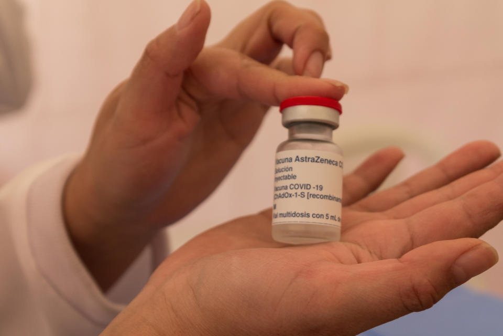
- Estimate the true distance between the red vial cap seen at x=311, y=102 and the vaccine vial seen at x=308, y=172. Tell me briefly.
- They're about 2.4 centimeters apart.
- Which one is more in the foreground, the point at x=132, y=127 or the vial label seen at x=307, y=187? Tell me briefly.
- The vial label seen at x=307, y=187, it seems.
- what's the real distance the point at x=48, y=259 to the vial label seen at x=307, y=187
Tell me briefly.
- Best guess: 12.7 centimeters.
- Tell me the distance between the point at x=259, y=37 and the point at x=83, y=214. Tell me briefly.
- I'd say 10.9 centimeters.
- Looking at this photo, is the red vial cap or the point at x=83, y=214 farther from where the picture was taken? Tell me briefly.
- That would be the point at x=83, y=214.
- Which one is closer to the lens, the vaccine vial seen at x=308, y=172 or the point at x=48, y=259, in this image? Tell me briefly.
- That's the vaccine vial seen at x=308, y=172.
